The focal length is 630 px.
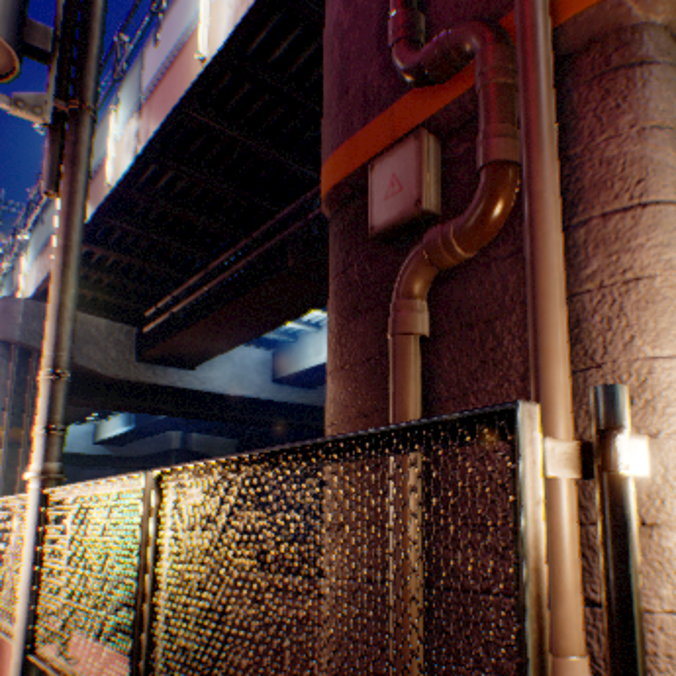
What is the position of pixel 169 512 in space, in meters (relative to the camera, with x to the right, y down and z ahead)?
(-0.75, 0.80, 2.86)

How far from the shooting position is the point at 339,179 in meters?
5.38

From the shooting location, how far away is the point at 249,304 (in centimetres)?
1747

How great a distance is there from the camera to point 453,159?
430cm

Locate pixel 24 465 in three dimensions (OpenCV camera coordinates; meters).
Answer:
(-9.85, 4.17, 20.73)

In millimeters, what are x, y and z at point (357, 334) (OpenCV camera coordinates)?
(170, -9, 4860)

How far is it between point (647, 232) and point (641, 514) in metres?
1.39

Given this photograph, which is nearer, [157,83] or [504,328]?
[504,328]

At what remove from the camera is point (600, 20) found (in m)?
3.48

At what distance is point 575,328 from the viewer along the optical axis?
127 inches

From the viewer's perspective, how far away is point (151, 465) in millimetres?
50171

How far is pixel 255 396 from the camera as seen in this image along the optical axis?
84.1ft

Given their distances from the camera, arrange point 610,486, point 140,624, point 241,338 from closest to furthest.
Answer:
point 610,486
point 140,624
point 241,338

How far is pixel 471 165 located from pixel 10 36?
3.72 m

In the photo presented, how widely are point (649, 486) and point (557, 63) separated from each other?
2455 mm

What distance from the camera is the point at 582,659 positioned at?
2.53 m

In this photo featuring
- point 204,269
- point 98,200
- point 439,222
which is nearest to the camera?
point 439,222

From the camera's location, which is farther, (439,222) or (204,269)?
(204,269)

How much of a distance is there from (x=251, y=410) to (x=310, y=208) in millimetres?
14384

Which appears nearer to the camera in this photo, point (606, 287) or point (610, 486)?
point (610, 486)

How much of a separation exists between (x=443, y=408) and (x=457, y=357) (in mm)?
334

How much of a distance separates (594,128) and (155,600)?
3.25m

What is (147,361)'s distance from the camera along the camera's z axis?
23672 mm
